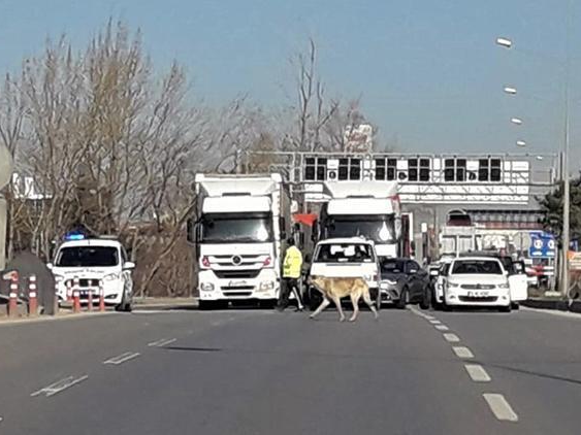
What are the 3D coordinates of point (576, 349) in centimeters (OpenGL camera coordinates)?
(427, -198, -1993)

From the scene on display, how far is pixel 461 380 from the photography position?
14830mm

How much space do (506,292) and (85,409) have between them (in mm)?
24142

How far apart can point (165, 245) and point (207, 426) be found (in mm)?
48922

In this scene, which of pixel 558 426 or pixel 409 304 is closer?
pixel 558 426

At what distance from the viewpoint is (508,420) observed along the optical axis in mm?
11618

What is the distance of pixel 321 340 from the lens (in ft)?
69.2

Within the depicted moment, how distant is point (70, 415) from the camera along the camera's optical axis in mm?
11656

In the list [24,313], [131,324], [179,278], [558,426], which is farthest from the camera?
[179,278]

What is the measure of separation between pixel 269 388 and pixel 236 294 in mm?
23674

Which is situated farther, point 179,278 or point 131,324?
point 179,278

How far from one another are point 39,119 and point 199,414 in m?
41.6

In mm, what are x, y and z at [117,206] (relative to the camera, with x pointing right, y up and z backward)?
(-7215, 451, -56055)

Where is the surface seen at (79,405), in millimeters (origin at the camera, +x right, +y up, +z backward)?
(-1929, -1727, -12352)

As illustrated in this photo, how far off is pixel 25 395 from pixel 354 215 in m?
27.8

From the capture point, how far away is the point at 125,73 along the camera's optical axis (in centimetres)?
5335

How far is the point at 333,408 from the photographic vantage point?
40.2 feet

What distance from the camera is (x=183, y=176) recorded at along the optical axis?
58801mm

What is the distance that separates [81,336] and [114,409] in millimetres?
9478

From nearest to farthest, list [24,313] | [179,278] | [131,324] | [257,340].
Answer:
[257,340]
[131,324]
[24,313]
[179,278]

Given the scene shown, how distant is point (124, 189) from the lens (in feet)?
181

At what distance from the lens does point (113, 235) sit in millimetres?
55307

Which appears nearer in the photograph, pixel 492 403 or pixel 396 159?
pixel 492 403
